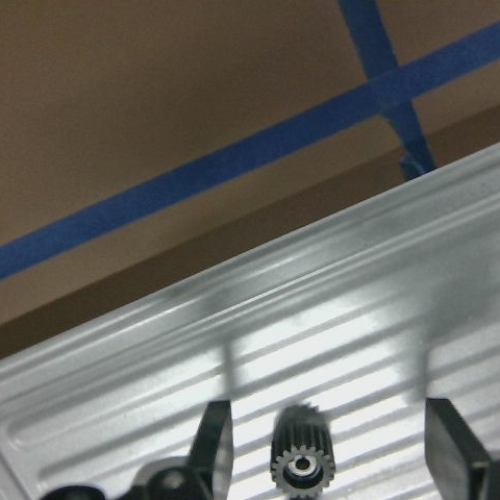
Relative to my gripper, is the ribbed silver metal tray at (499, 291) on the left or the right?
From what I can see, right.

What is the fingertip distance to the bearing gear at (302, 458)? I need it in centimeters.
Something like 1.5 centimeters.

